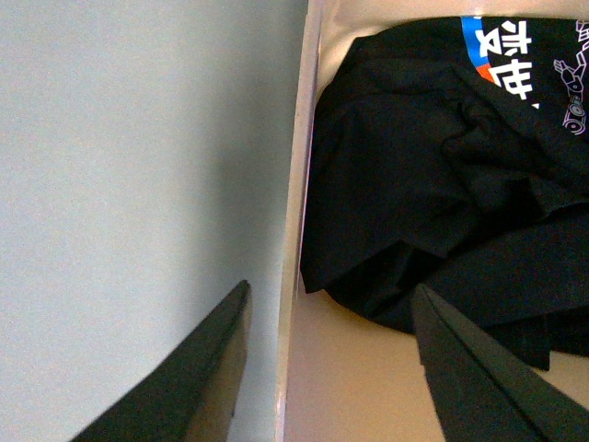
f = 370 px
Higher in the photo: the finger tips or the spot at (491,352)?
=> The finger tips
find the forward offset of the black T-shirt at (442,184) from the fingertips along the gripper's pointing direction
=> 6.1 inches
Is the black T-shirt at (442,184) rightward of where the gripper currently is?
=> Yes
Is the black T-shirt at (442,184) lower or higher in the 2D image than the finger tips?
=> Higher
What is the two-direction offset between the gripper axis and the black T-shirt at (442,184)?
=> 3.7 inches right, 1.4 inches down
